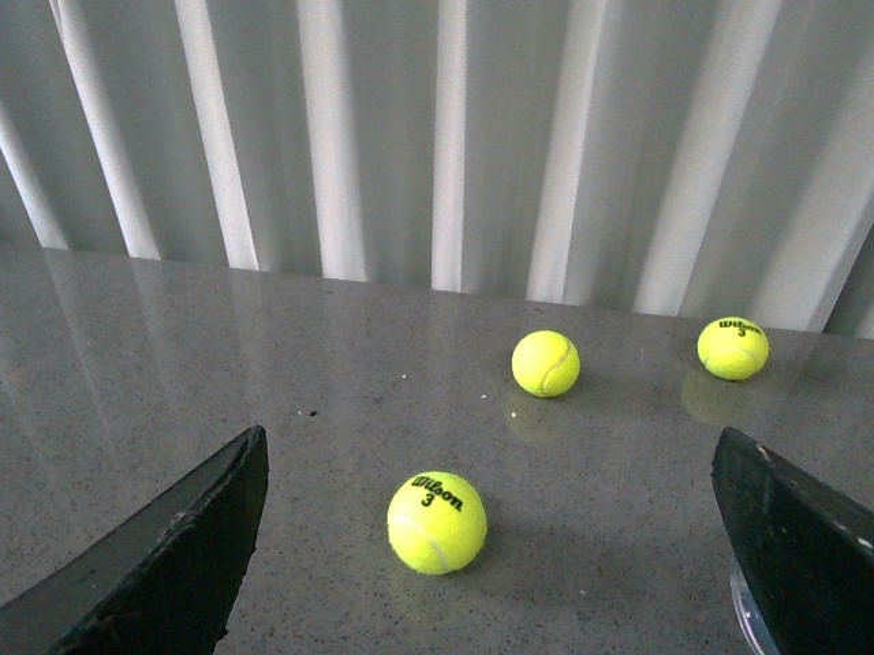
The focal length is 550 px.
the ball near (439, 526) camera range: 350 mm
the ball near (439, 526) span across: 66 mm
